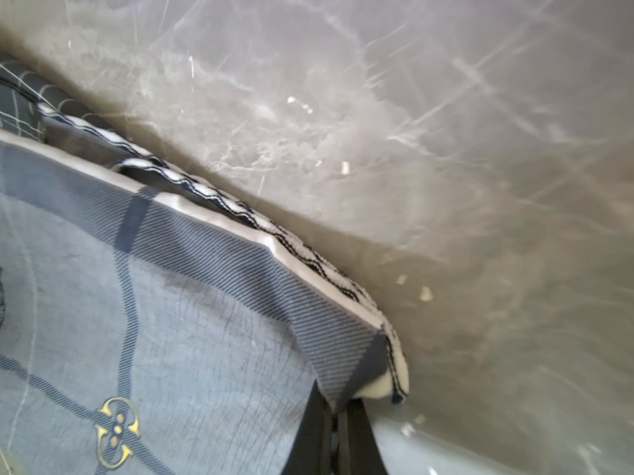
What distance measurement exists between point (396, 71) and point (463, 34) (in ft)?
0.07

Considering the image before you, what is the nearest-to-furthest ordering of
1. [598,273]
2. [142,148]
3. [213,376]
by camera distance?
[598,273], [213,376], [142,148]

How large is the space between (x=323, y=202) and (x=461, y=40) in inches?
2.67

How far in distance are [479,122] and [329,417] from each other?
96 millimetres

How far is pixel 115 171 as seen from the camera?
128mm

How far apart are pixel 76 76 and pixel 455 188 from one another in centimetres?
21.1

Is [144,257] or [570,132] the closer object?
[570,132]

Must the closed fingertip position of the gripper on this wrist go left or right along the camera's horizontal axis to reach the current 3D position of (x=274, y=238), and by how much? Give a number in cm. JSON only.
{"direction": "left", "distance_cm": 2.1}

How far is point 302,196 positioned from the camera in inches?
4.34

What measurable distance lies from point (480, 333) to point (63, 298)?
0.19m

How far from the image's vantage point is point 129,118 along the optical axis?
0.14m

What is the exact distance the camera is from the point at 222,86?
122 millimetres

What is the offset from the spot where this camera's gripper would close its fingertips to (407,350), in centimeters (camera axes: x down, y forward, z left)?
(-1.2, 0.3, -2.9)

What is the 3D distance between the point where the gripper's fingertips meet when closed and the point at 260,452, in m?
0.05

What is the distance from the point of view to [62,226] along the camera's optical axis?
0.13 m

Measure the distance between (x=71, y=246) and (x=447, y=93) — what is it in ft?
0.56

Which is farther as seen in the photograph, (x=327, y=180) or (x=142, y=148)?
(x=142, y=148)

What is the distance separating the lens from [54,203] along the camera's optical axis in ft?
0.41

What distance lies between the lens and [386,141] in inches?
3.79

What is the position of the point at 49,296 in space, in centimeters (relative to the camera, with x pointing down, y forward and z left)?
(2.8, 14.2, 13.7)

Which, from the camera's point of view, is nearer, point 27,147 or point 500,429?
point 500,429

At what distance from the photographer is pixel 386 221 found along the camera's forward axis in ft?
0.32

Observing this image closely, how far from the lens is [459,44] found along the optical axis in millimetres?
86

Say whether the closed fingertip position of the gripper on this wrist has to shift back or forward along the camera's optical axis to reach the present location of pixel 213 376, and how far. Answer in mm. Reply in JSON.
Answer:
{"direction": "forward", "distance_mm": 20}

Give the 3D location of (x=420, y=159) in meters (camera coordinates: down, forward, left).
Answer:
(-0.026, 0.092, -0.036)

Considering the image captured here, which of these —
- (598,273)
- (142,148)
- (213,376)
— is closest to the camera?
(598,273)

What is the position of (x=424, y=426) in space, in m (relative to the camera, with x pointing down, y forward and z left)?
(0.066, 0.098, -0.040)
